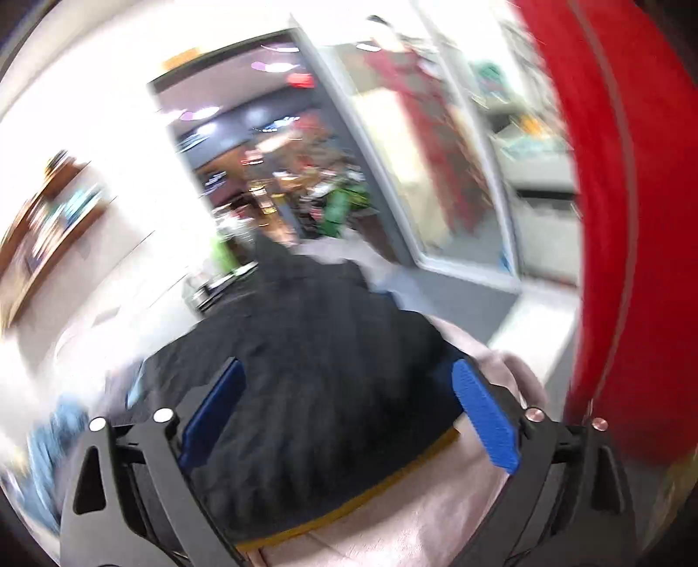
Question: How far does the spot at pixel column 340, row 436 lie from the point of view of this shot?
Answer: It's roughly 172 mm from the lens.

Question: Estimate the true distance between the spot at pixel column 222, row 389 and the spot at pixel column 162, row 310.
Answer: About 1507 mm.

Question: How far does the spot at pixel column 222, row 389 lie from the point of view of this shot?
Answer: Maybe 84 mm.

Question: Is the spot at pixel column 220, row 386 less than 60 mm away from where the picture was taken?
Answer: nope

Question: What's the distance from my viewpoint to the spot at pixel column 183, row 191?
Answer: Looks like 1132 mm.

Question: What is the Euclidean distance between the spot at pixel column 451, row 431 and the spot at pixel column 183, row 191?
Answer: roughly 1460 mm

